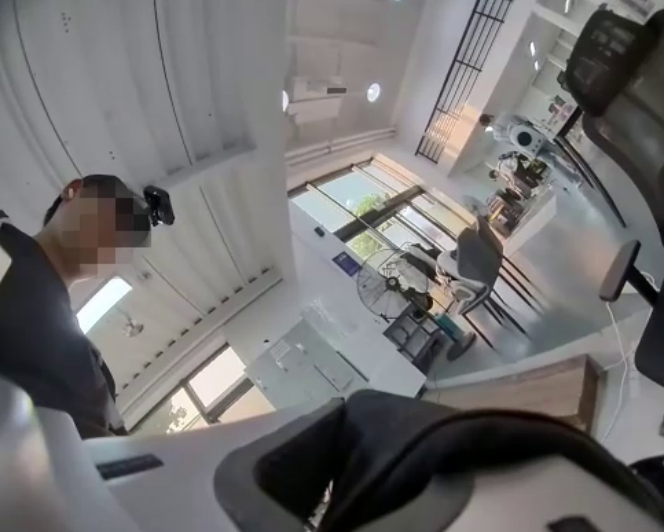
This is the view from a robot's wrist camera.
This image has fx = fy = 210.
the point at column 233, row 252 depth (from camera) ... 240 cm.
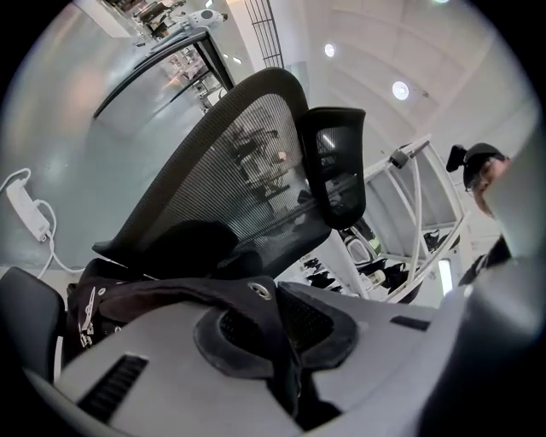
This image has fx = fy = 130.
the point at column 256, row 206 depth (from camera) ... 27 cm.
